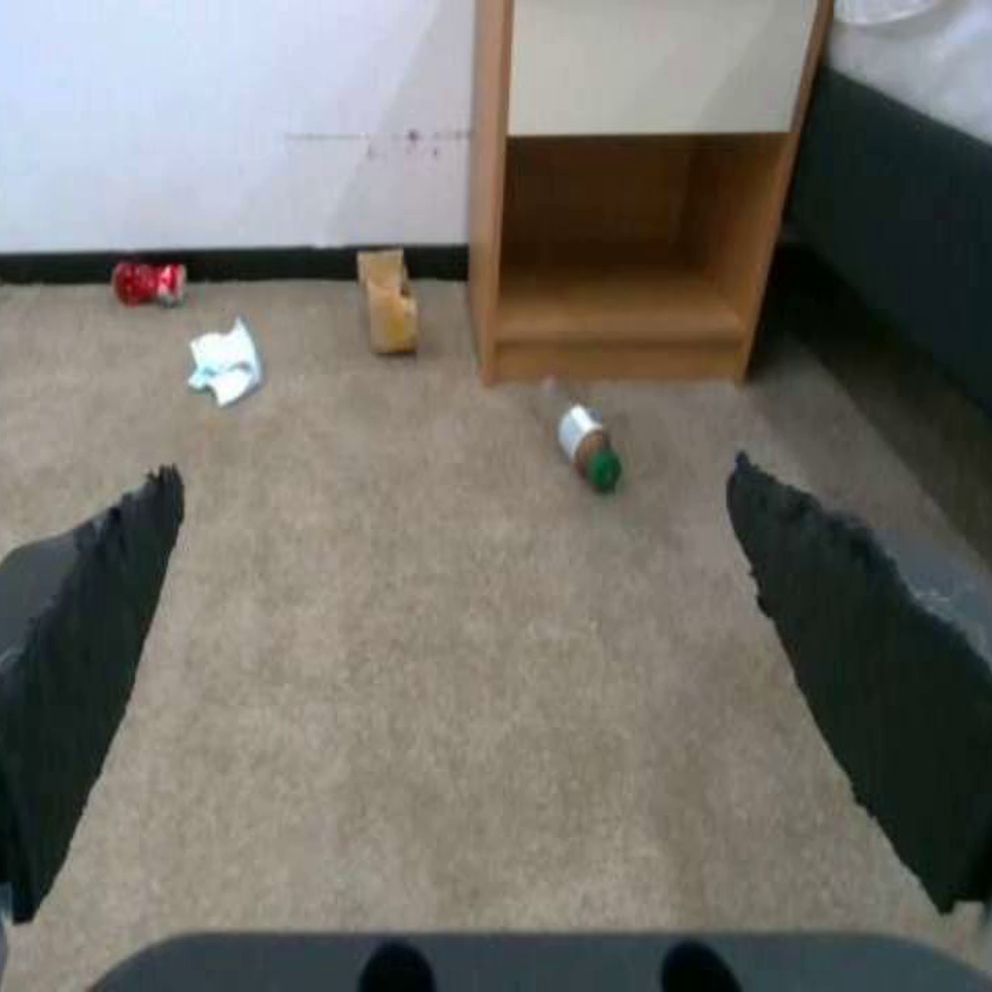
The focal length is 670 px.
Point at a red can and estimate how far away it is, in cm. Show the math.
Position in the image: (150, 281)
Endpoints: (112, 284), (185, 284)
Apparent size = 185 - 112 = 73 px
True size ≈ 13.2 cm
Distance from the camera = focal length · true size / apparent size = 670 · 13.2 / 73 = 121.2 cm
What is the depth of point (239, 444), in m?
0.905
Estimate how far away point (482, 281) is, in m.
1.008
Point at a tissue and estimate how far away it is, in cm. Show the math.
Position in the image: (225, 361)
Endpoints: (188, 381), (258, 350)
Apparent size = √((258 - 188)² + (381 - 350)²) = 77 px
True size ≈ 11.0 cm
Distance from the camera = focal length · true size / apparent size = 670 · 11.0 / 77 = 95.7 cm
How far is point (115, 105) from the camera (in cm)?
111.1
